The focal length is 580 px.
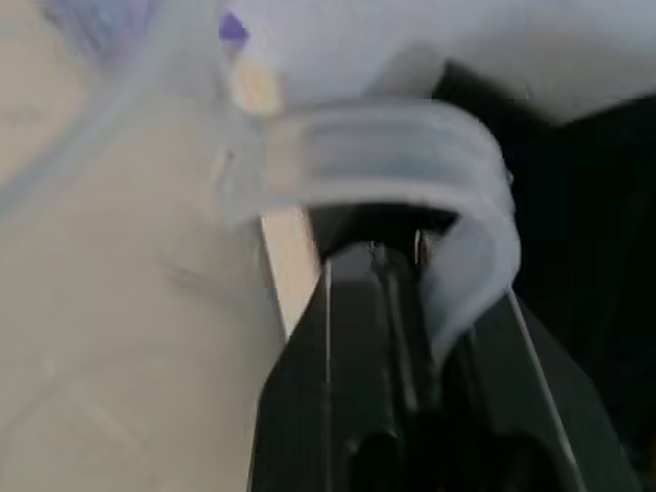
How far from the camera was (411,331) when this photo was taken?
0.066 m

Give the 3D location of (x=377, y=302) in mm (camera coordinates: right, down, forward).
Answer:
(6, 7, 69)

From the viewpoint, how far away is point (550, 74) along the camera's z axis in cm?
94.8

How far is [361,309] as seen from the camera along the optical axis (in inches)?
2.67

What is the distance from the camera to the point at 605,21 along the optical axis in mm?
850

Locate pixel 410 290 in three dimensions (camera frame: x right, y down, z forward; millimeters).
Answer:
(10, 6, 71)

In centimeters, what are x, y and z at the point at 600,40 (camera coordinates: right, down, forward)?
(41.7, -31.4, 87.8)

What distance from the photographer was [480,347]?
2.48 inches

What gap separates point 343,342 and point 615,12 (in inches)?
37.27

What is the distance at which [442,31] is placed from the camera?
0.899 meters

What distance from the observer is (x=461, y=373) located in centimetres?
6.2

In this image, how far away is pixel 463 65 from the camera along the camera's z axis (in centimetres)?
90.9

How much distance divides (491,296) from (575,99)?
103.2 centimetres

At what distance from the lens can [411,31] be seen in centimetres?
87.9

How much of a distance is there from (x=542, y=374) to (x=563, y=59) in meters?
0.976
